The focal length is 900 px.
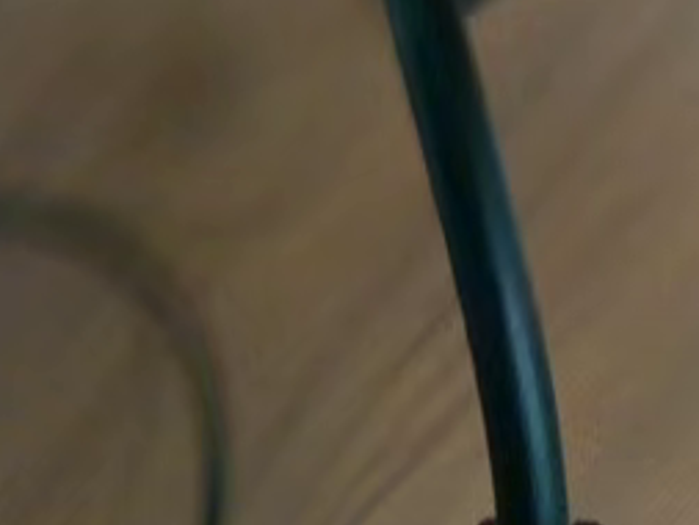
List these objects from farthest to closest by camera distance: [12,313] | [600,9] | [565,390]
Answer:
[12,313]
[565,390]
[600,9]

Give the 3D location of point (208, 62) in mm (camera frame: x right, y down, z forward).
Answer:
(-40, -59, 280)

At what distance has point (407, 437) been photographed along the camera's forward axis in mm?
282

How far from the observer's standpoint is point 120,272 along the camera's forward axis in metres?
0.299

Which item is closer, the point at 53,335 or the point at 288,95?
the point at 288,95

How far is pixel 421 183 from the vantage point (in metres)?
0.267

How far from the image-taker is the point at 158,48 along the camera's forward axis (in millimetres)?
283

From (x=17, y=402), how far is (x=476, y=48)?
18.4 centimetres

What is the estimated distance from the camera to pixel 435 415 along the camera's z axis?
278 mm

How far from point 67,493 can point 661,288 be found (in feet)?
0.661

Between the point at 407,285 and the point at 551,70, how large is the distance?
0.077 m

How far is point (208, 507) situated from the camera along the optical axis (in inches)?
11.98

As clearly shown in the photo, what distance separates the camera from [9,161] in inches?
11.91

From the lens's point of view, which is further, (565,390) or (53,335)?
(53,335)

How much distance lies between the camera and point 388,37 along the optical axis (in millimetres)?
263

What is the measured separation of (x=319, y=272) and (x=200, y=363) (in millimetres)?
49

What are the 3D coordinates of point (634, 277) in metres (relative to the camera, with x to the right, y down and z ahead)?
(0.083, 0.005, 0.254)

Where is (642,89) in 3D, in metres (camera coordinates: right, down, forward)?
(0.083, -0.050, 0.245)

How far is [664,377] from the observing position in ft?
0.842

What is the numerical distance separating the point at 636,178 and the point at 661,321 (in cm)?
4.4

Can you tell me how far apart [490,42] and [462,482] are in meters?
0.134

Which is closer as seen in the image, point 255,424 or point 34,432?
point 255,424

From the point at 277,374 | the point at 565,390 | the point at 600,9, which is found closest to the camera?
the point at 600,9
